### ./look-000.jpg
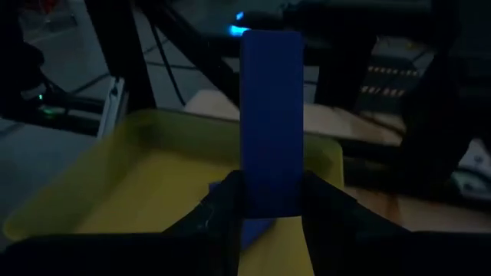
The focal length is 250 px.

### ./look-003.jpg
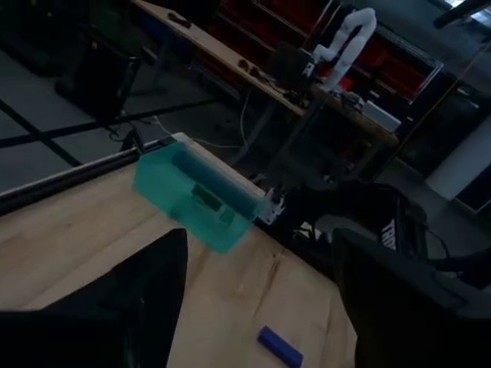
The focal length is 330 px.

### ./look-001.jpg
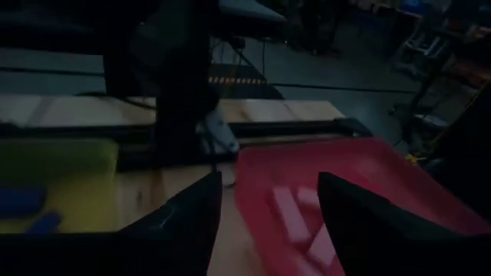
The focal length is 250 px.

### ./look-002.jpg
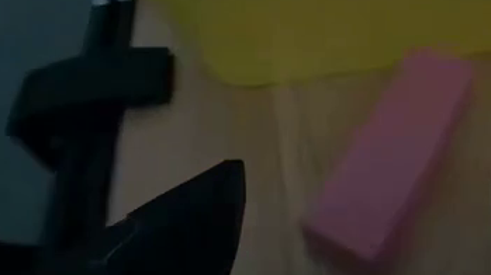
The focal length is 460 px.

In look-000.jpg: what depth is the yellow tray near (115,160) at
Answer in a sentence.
In camera coordinates, the yellow tray near (115,160) has a depth of 287 mm.
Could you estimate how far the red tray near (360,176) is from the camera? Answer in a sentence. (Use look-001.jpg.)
Relative to the camera, the red tray near (360,176) sits at a depth of 395 mm.
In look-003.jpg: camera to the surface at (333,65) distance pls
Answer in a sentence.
The scene depth at the surface at (333,65) is 2564 mm.
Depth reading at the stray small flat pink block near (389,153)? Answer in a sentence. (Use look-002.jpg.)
Along the camera's viewing axis, the stray small flat pink block near (389,153) is 134 mm out.
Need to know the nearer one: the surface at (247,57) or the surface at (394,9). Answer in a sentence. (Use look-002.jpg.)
Of the surface at (247,57) and the surface at (394,9), the camera is closer to the surface at (394,9).
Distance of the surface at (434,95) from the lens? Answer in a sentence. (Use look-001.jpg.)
From where the picture was taken, the surface at (434,95) is about 3271 mm away.
